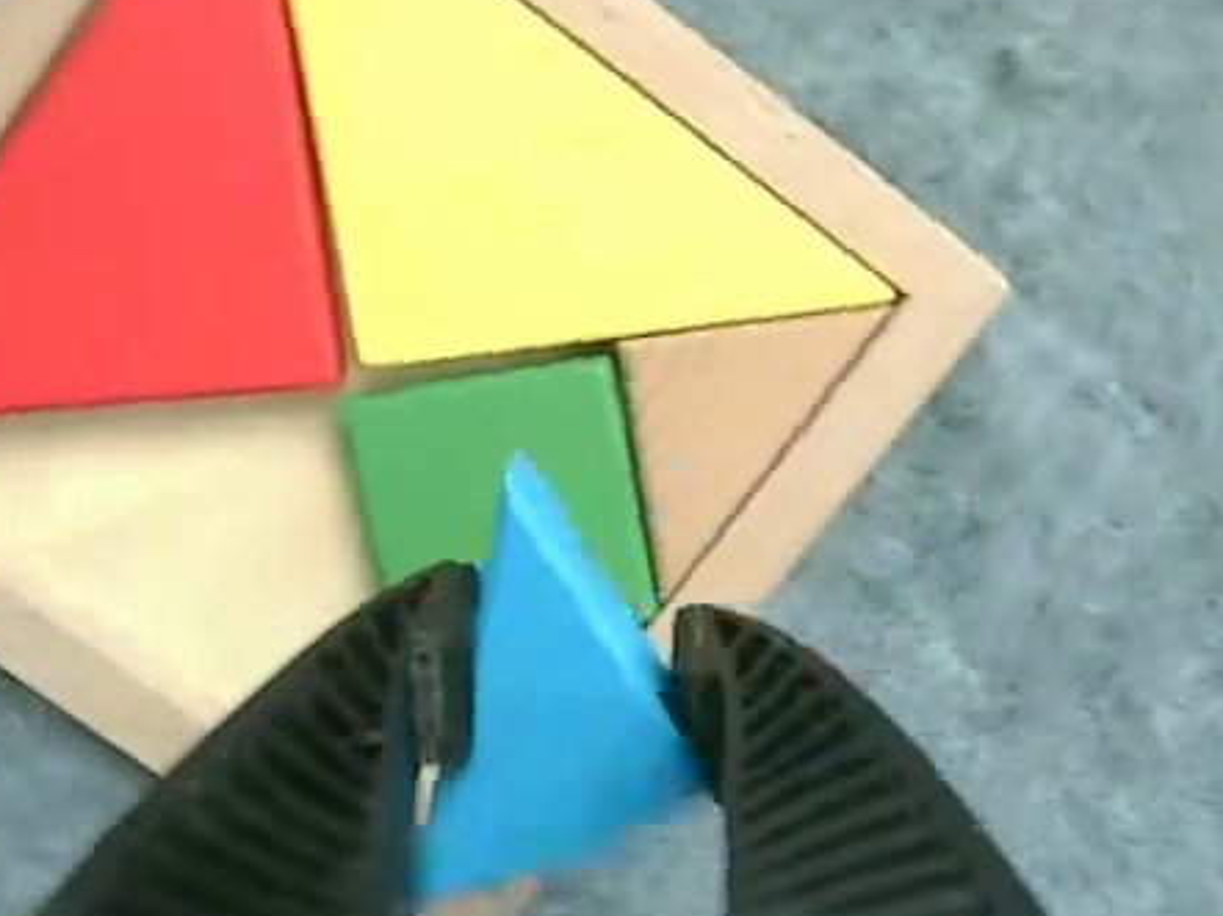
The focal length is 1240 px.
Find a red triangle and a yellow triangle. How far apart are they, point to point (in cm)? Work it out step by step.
Red triangle: at (142, 217), depth ~ 15.4 cm
Yellow triangle: at (496, 164), depth ~ 15.3 cm
Difference in the image plane ~ 4.4 cm
Depth difference = 15.4 - 15.3 = 0.1 cm
Total distance = sqrt(difference in the image plane**2 + depth difference**2) = sqrt(4.4**2 + 0.1**2) = 4.4 cm
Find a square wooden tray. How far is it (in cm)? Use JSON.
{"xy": [908, 250], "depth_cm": 15.7}
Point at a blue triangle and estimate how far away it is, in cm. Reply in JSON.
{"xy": [543, 718], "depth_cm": 12.0}
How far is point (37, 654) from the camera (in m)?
0.163
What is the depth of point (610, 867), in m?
0.177
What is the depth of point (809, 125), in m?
0.154
